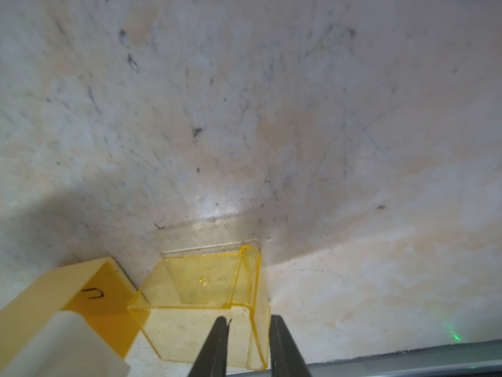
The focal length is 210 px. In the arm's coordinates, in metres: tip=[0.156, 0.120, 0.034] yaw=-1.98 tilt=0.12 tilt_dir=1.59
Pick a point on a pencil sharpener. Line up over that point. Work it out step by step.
Pencil sharpener: at (50, 310)
Going straight down, the gripper lands at: (251, 316)
Error right in the image ≈ -0.090 m
Error up in the image ≈ 0.004 m
Image right, in the arm's axes = (cos(yaw), sin(yaw)) = (cos(-1.98), sin(-1.98)) = (-0.398, -0.917)
Image up, in the arm's axes = (-sin(yaw), cos(yaw)) = (0.917, -0.398)
Move = error right × image right + error up × image up = -0.090 × (-0.398, -0.917) + 0.004 × (0.917, -0.398) = (0.039, 0.081) m
Goal = tip + move = (0.156, 0.120) + (0.039, 0.081) = (0.195, 0.201) m
Length of the move = √(0.039² + 0.081²) = 0.090 m
Lined up already (within 0.02 m)? 0.090 ≥ 0.02, so no
